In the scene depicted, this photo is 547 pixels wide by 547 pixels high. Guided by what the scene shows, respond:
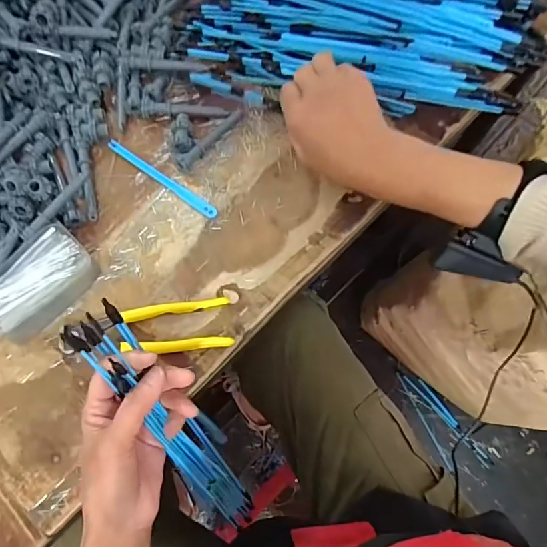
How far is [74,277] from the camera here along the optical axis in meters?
0.391

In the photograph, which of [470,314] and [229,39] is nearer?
[229,39]

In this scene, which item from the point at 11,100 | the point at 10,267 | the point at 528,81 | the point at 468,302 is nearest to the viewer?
the point at 10,267

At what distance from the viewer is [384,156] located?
384 mm

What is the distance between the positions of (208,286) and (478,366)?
1.823 ft

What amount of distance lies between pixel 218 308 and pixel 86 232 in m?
0.168

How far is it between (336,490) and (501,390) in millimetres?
441

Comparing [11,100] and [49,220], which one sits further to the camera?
[11,100]

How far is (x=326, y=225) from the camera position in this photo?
457 mm

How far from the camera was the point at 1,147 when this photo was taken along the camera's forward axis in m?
0.438

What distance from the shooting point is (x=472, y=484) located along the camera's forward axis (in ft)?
3.618

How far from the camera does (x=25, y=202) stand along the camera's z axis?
424 millimetres

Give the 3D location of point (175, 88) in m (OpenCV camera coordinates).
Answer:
(-0.119, -0.208, 0.518)

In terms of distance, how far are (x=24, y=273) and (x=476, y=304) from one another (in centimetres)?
62.3

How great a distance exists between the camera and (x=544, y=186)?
0.354m

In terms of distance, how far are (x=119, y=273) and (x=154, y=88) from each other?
0.704 ft

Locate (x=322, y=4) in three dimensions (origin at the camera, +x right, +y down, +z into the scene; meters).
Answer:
(0.044, -0.269, 0.493)

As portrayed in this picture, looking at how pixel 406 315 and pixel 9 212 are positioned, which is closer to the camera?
pixel 9 212

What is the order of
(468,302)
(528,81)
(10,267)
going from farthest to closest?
(528,81) > (468,302) > (10,267)

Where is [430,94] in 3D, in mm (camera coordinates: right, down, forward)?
(158, -180, 506)

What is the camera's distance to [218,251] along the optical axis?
0.442m

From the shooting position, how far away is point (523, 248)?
1.225 ft

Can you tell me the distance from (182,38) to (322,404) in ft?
1.467
